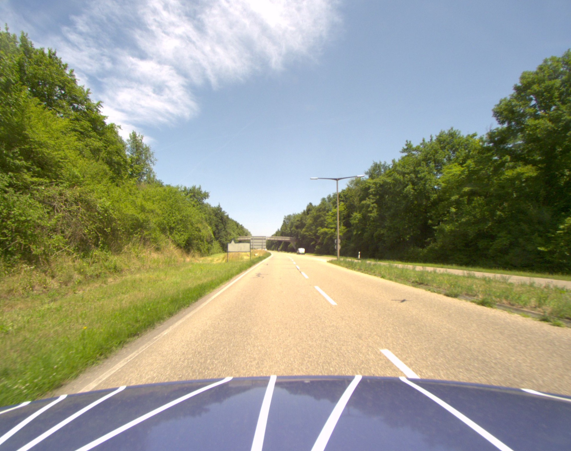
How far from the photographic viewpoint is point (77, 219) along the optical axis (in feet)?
33.5

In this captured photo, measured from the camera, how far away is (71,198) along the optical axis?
1038cm

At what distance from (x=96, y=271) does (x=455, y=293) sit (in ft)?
45.4

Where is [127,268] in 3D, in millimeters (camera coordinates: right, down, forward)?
(-8422, 2313, 12833)

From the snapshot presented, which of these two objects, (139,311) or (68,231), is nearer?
(139,311)

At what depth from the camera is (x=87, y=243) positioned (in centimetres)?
1277

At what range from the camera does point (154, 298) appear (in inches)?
303

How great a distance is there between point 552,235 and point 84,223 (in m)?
27.7

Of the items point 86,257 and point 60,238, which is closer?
point 60,238

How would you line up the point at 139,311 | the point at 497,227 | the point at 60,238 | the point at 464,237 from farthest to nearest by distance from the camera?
1. the point at 464,237
2. the point at 497,227
3. the point at 60,238
4. the point at 139,311

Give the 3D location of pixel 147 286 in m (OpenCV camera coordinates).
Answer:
(-6.27, 2.79, 10.90)

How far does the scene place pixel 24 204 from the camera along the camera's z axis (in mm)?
7814

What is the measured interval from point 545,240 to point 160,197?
30.7m

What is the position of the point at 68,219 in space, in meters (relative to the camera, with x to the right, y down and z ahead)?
(-9.38, -0.25, 10.45)

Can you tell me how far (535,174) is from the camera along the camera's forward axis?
27.1 m

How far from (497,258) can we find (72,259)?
94.0 feet

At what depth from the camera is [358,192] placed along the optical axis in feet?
165

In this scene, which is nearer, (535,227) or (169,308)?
(169,308)

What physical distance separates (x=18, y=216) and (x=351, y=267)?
58.1ft

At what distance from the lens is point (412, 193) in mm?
29676

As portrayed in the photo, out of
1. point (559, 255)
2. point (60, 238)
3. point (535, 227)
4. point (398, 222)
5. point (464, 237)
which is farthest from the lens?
point (398, 222)

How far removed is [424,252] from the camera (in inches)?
1221

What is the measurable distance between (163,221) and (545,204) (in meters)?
32.3
